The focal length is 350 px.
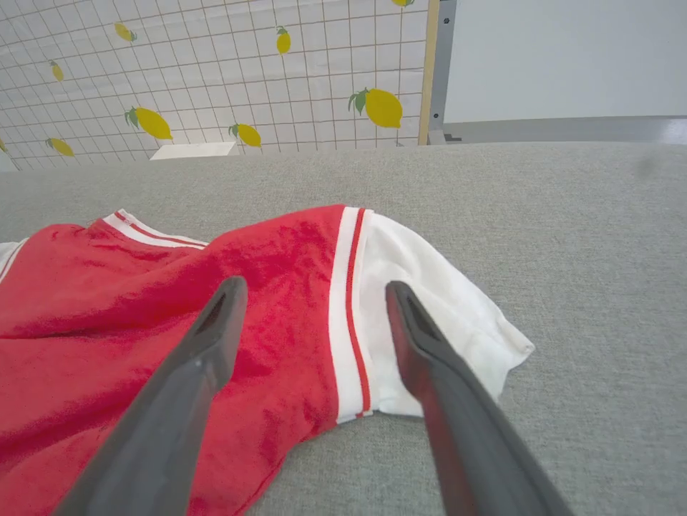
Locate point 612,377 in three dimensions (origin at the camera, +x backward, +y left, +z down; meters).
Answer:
(-0.178, -0.127, 0.056)

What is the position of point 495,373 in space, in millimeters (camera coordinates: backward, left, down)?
(-177, -72, 55)

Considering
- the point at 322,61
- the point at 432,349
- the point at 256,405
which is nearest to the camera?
the point at 432,349

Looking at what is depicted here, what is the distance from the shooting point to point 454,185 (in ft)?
0.98

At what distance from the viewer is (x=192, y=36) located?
0.72 metres

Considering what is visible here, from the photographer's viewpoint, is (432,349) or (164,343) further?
(164,343)

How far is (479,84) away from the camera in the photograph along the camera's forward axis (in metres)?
0.92

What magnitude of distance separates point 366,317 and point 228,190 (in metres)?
0.20

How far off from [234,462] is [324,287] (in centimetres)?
9.7

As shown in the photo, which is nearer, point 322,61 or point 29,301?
point 29,301

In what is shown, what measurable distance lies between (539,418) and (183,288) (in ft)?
0.62

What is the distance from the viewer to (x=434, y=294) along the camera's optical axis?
201 millimetres

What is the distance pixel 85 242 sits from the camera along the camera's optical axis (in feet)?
0.83

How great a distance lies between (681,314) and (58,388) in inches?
12.99

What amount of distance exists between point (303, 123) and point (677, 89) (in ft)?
2.94

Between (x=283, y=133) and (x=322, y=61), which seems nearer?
(x=322, y=61)

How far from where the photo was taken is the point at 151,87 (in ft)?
2.62

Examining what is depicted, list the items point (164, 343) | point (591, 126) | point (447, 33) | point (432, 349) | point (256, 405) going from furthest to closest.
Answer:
1. point (591, 126)
2. point (447, 33)
3. point (164, 343)
4. point (256, 405)
5. point (432, 349)

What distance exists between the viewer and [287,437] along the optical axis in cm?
15.5

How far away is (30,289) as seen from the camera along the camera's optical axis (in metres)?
0.22

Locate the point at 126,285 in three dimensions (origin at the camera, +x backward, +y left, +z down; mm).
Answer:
(-194, 127, 16)

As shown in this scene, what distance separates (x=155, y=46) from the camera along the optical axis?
73.3 cm

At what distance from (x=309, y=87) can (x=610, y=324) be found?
74.3cm
